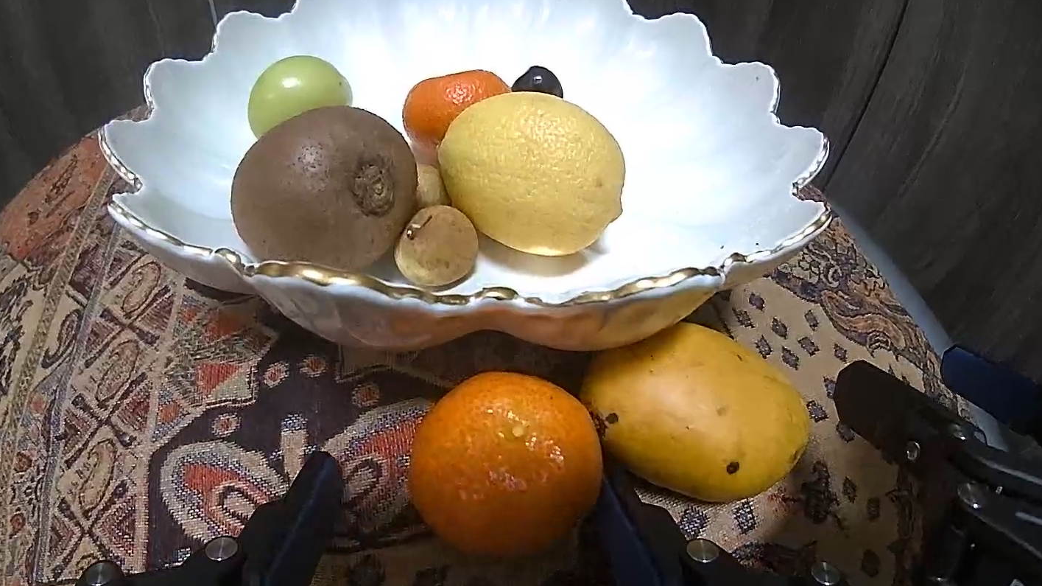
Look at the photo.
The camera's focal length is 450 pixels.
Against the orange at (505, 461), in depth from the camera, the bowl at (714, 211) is farther.
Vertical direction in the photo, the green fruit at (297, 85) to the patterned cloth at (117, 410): down.
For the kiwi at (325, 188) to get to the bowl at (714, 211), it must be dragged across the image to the right.
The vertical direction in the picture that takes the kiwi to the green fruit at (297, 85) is up.
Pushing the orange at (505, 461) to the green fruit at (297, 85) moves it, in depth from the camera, farther
